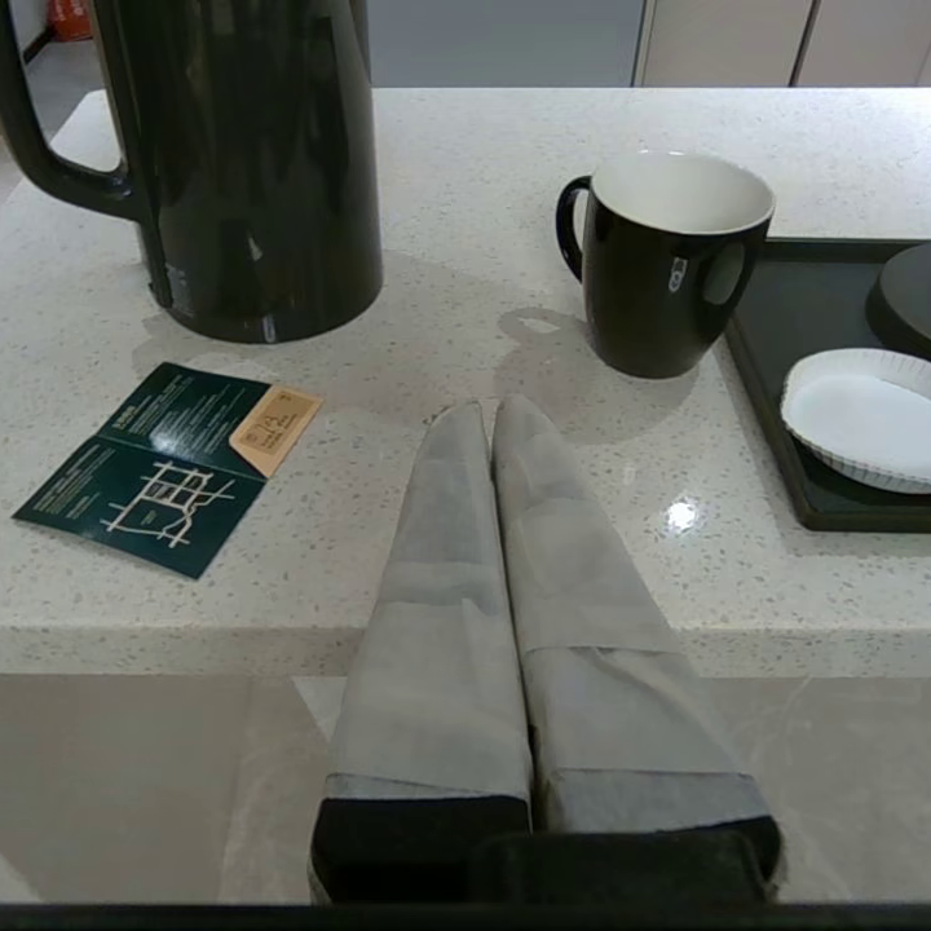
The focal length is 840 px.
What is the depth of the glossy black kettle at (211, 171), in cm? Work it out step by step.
True size ≈ 18.1 cm
Endpoints: (25, 171), (374, 171)
Size in pixels = 374 - 25 = 349 px
Depth = focal length · true size / size in pixels = 840 · 18.1 / 349 = 43.6 cm
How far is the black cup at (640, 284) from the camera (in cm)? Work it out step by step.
True size ≈ 12.0 cm
Endpoints: (613, 365), (684, 153)
Size in pixels = √((684 - 613)² + (365 - 153)²) = 224 px
Depth = focal length · true size / size in pixels = 840 · 12.0 / 224 = 45.0 cm
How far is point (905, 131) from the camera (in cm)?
69.8
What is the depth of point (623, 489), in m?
0.404
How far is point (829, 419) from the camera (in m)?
0.434
